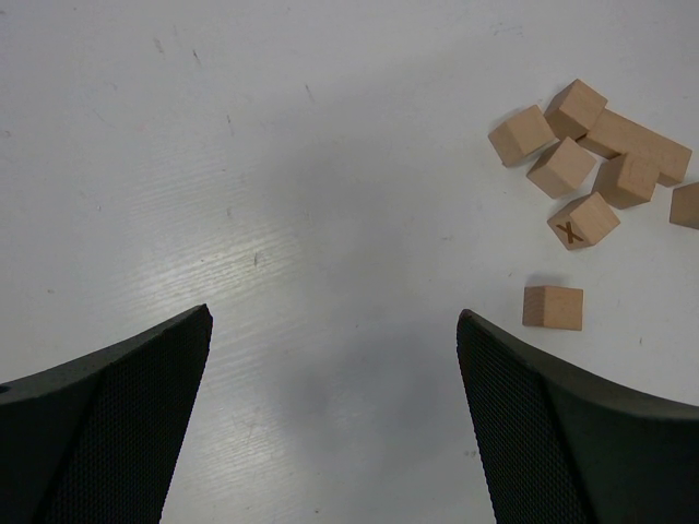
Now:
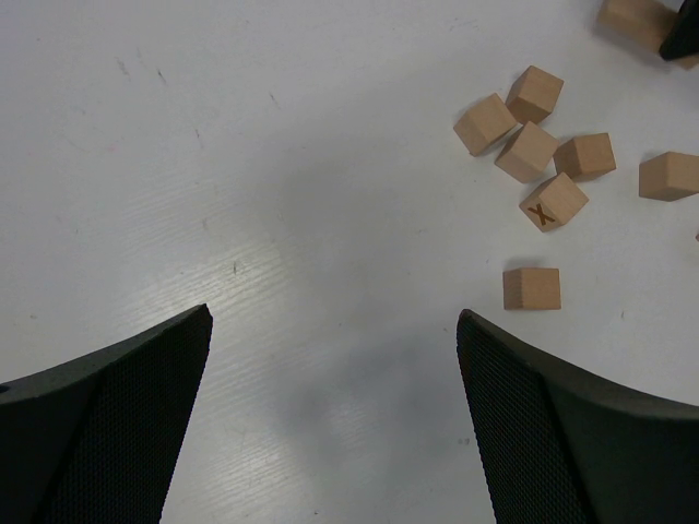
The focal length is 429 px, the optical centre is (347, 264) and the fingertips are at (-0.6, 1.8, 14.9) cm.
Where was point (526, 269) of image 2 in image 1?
[550, 287]
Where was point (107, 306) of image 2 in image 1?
[125, 287]
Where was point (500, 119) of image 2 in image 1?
[539, 132]
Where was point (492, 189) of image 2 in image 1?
[521, 202]
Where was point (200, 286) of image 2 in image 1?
[219, 275]
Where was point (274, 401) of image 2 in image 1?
[284, 396]
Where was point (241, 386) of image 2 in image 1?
[253, 379]
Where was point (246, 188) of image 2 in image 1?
[273, 179]
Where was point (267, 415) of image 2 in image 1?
[276, 410]
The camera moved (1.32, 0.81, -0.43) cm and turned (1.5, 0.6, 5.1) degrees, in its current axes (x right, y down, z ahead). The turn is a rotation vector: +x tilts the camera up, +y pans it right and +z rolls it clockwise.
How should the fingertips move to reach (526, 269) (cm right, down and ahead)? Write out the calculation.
Same point in image 1: (550, 287)
Lens distortion: small
With the camera's turn undone = (550, 287) rotated by (-1.5, -0.6, -5.1) degrees = (547, 280)
Parallax in x = 547 - 526 = 21 px
Pixels from centre = 547 - 347 = 200 px
Depth = (focal length × move right - pixels from centre × move ahead) / parallax = (429 × 1.32 - 200 × (-0.43)) / 21 = (566.28 - (-86)) / 21 = 652.28 / 21 = 31.1 cm
Right of the camera = (x - centre x) × depth / focal length = (526 - 347) × 31.1 / 429 = 13.0 cm
Down from the camera = (y - centre y) × depth / focal length = (269 - 264) × 31.1 / 429 = 0.4 cm
From the fingertips = (right, down, depth) - fingertips = (13.0, 0.4, 31.1) - (-0.6, 1.8, 14.9) = (13.6, -1.4, 16.2) cm
Between the fingers? no
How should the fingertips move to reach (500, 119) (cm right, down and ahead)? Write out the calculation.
Same point in image 1: (539, 132)
Lens distortion: small
With the camera's turn undone = (539, 132) rotated by (-1.5, -0.6, -5.1) degrees = (520, 129)
Parallax in x = 520 - 500 = 20 px
Pixels from centre = 520 - 347 = 173 px
Depth = (focal length × move right - pixels from centre × move ahead) / parallax = (429 × 1.32 - 173 × (-0.43)) / 20 = (566.28 - (-74.39)) / 20 = 640.67 / 20 = 32.0 cm
Right of the camera = (x - centre x) × depth / focal length = (500 - 347) × 32.0 / 429 = 11.4 cm
Down from the camera = (y - centre y) × depth / focal length = (119 - 264) × 32.0 / 429 = -10.8 cm
From the fingertips = (right, down, depth) - fingertips = (11.4, -10.8, 32.0) - (-0.6, 1.8, 14.9) = (12.0, -12.6, 17.1) cm
Between the fingers? no
